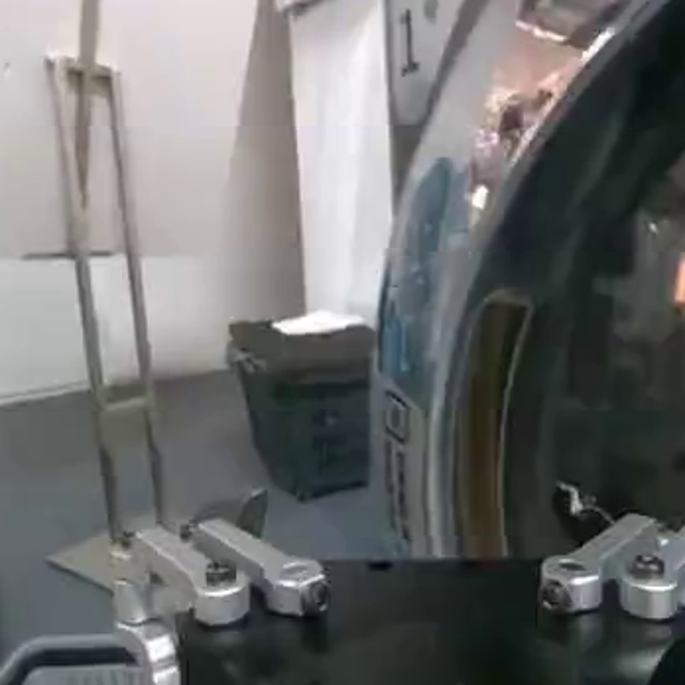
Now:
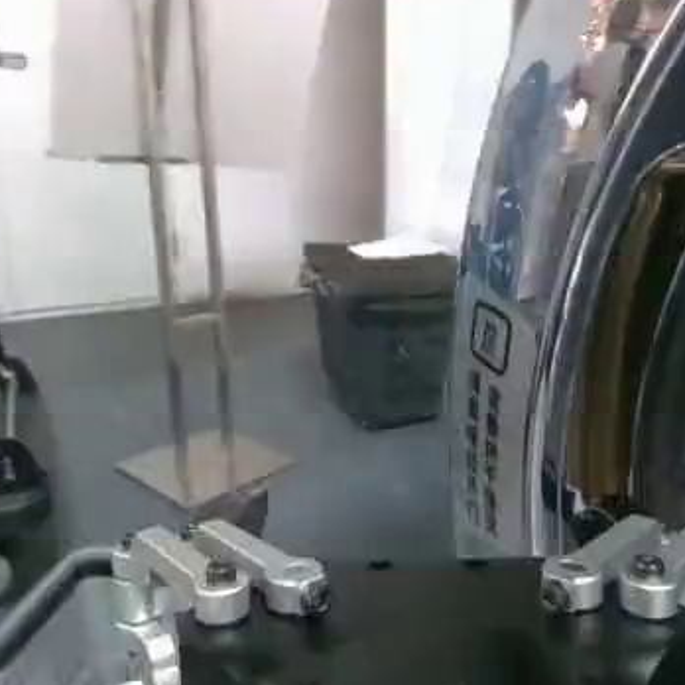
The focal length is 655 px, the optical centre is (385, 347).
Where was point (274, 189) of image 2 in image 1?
[194, 270]
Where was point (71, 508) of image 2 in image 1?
[4, 608]
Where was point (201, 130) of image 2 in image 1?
[126, 225]
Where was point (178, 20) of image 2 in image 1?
[100, 126]
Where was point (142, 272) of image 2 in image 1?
[68, 363]
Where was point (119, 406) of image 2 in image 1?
[46, 498]
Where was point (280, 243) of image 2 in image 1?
[203, 321]
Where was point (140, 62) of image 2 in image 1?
[63, 165]
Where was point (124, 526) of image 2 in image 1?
[61, 620]
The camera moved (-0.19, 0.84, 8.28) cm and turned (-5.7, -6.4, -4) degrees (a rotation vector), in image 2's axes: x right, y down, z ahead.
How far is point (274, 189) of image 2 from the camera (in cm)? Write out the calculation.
Same point in image 1: (194, 270)
Lens distortion: small
With the camera's turn undone = (194, 270) rotated by (5.7, 6.4, 4) degrees = (277, 195)
Disparity in y = 195 - 189 = 6 px, too small to triangulate
Estimated depth ≈ 306.7 cm
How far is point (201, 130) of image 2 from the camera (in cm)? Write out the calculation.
Same point in image 1: (126, 225)
Lens distortion: small
With the camera's turn undone = (126, 225) rotated by (5.7, 6.4, 4) degrees = (213, 147)
Disparity in y = 147 - 130 = 17 px
Pixels from centre = 147 - 347 = -200 px
Depth = (focal length * move down - pixels from centre * move ahead) / disparity = (655 * 0.84 - (-200) * 8.28) / 17 = (550.2 - (-1656)) / 17 = 2206.2 / 17 = 129.8 cm
